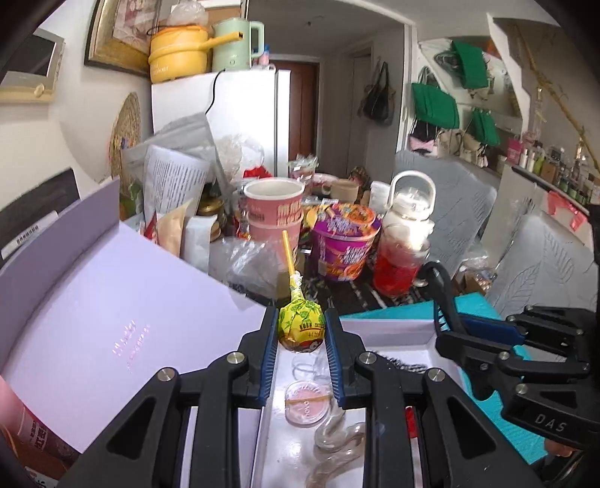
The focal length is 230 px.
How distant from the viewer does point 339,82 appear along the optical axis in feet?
8.14

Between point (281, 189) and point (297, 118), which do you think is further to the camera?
point (297, 118)

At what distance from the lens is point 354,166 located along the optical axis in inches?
102.72

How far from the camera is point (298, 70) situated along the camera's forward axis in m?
2.75

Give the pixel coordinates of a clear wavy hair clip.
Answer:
(334,443)

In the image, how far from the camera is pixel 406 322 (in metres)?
0.26

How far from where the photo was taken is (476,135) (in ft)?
4.85

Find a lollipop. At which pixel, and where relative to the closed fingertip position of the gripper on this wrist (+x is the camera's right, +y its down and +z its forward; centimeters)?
(301, 329), offset (0.1, 0.0, -2.8)

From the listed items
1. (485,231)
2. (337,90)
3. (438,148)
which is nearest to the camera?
(485,231)

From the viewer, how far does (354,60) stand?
6.752 ft

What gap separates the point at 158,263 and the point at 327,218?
0.947ft

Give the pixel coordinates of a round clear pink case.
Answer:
[306, 404]

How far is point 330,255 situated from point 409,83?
5.773ft

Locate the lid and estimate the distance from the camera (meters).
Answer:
(113,323), 0.137 meters

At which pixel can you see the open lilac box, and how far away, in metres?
[386,330], 0.266 metres

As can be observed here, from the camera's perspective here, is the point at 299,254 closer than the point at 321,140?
Yes

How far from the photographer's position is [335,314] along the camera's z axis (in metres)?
0.11

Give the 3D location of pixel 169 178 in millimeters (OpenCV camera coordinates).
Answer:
(-209, -122, 317)

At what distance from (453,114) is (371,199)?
1.55m

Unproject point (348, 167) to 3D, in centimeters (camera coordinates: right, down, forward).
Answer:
(65.1, -112.4, 282.4)

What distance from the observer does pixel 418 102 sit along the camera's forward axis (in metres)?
1.24

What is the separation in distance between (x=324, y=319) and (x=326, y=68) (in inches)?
151.01
